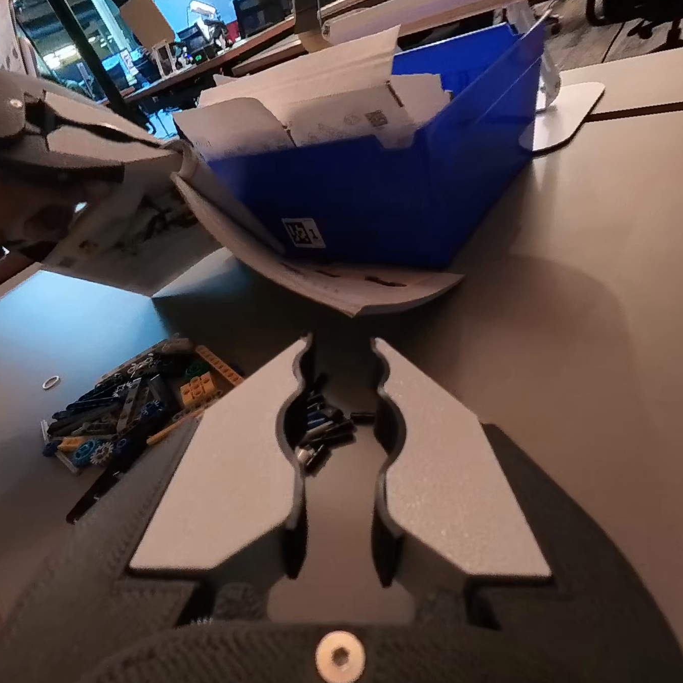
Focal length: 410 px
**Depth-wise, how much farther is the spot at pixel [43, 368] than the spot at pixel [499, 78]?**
12 cm.

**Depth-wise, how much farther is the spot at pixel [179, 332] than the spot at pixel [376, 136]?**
11 cm.

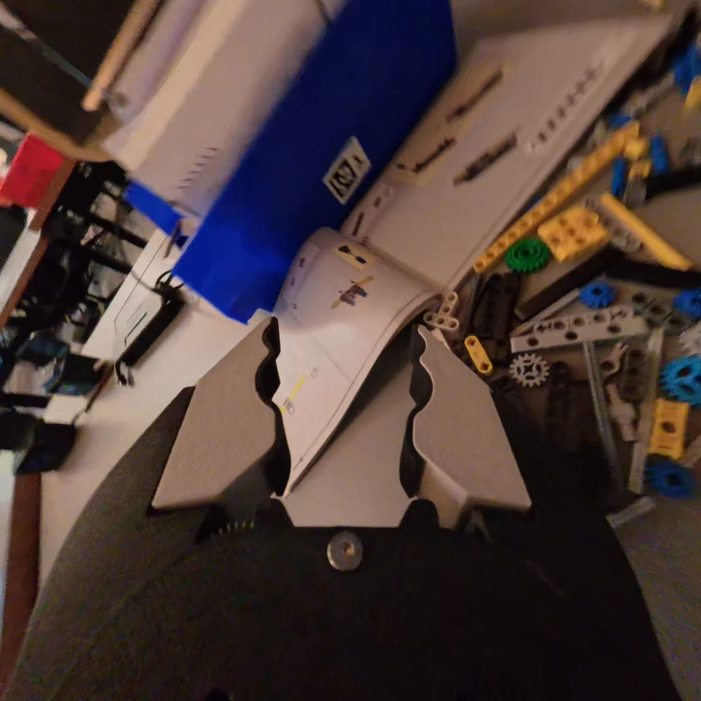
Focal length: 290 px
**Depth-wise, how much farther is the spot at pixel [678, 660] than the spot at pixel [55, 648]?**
6 cm.

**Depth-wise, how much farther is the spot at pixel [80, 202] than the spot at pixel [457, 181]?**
114 cm.

